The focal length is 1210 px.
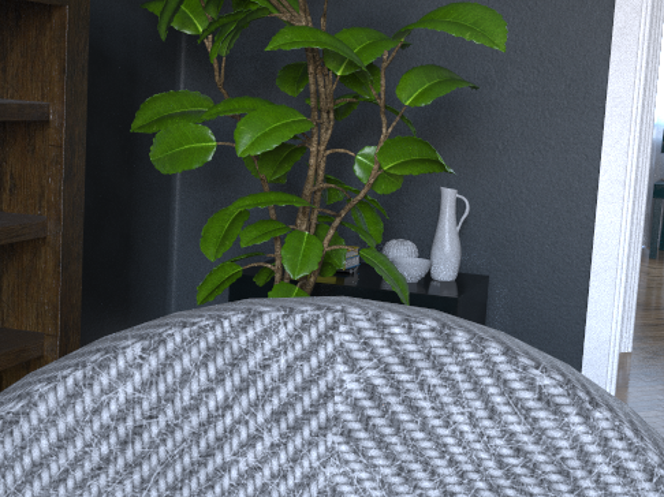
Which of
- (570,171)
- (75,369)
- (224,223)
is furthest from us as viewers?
(570,171)

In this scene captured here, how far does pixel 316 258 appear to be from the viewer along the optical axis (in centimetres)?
260

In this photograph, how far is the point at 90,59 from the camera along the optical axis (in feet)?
11.1

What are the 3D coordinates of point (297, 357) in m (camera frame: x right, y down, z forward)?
(-0.02, 0.05, 0.60)

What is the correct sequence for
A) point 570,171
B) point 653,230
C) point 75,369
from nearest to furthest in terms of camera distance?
point 75,369, point 570,171, point 653,230

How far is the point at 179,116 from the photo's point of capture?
9.93 feet

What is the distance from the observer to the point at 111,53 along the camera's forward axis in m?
3.50

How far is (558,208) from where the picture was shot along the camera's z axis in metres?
3.62

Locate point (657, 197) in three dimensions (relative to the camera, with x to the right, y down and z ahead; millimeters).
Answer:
(2003, -317, 7318)

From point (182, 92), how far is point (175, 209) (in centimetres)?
107

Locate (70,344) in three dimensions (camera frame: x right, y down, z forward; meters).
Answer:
(-0.54, 0.20, 2.56)

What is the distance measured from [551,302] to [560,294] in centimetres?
4

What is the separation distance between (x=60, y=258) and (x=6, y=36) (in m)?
0.47

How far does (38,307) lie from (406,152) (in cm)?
83

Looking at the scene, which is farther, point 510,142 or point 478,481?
point 510,142

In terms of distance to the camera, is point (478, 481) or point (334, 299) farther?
point (334, 299)

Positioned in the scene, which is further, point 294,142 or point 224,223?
point 294,142

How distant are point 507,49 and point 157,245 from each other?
4.13 feet

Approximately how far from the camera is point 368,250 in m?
2.66

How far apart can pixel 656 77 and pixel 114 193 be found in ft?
6.71

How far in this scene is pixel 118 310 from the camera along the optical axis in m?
3.69

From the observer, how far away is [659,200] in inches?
289

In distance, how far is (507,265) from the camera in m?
3.68
